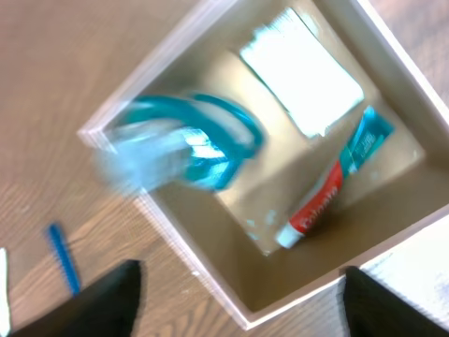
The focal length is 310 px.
In the photo, the toothpaste tube near (373, 131) is found to the right of the gripper.
The container near (427, 177) is located 0.204 meters from the end effector's fingertips.
From where the picture was taken, the toothpaste tube near (373, 131) is about 0.263 meters away.
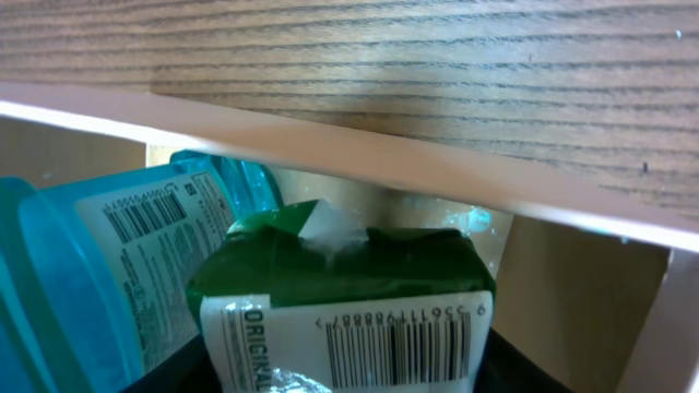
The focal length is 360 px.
In the photo, the translucent teal bottle near (110, 238) is found to the left of the gripper.
The small packet near (341, 307) is located 0.036 meters from the end effector's fingertips.
From where the picture was taken, the translucent teal bottle near (110, 238) is about 0.088 meters away.
